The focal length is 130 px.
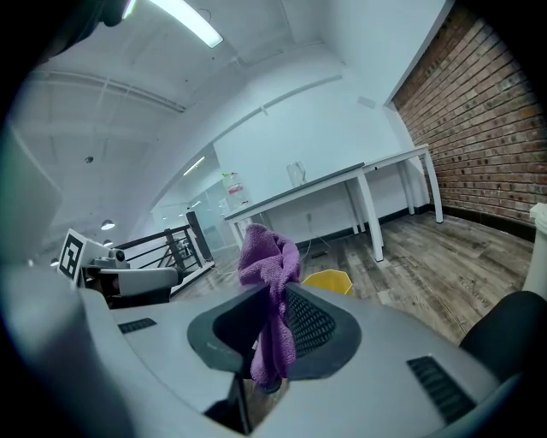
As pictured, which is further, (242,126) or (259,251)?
(242,126)

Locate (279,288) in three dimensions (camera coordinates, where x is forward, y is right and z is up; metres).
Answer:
(0.102, 0.003, -0.059)

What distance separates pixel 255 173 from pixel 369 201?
1440 mm

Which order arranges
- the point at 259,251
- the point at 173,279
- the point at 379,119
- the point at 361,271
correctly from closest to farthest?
the point at 259,251 → the point at 173,279 → the point at 361,271 → the point at 379,119

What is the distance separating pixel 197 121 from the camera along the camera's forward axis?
6.075 feet

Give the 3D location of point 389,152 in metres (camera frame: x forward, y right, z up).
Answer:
(1.175, 1.386, 0.823)

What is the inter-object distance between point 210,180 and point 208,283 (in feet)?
8.37

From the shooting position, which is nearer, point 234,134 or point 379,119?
point 379,119

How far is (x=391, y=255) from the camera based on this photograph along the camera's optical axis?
815mm

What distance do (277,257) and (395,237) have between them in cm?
148.3

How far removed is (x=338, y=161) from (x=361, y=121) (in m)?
0.64

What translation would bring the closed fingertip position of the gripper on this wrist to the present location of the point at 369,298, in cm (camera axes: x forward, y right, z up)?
(47.6, 54.7, -40.3)

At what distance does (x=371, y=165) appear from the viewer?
0.88m

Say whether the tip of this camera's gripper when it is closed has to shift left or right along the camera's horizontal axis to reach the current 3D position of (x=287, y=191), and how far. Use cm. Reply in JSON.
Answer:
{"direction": "right", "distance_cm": 8.7}

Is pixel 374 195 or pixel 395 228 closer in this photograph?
pixel 395 228

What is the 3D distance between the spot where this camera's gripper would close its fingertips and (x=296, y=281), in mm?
24

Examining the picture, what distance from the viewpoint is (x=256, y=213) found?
105.7cm

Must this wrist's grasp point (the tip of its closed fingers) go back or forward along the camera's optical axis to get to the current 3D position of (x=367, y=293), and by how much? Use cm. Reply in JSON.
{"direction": "forward", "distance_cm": 51.5}

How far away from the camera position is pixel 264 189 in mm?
1743

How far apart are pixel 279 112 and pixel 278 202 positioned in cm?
142.3

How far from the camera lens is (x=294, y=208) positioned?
66.69 inches

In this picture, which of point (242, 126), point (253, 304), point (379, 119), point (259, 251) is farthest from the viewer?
point (242, 126)

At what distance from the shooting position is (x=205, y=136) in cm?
185.5

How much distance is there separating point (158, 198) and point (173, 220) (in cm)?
134.6

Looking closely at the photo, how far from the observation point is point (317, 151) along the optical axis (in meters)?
1.45

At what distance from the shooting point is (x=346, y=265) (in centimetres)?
99.3

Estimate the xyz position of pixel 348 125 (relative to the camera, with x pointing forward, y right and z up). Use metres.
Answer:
(1.270, 0.892, 1.174)
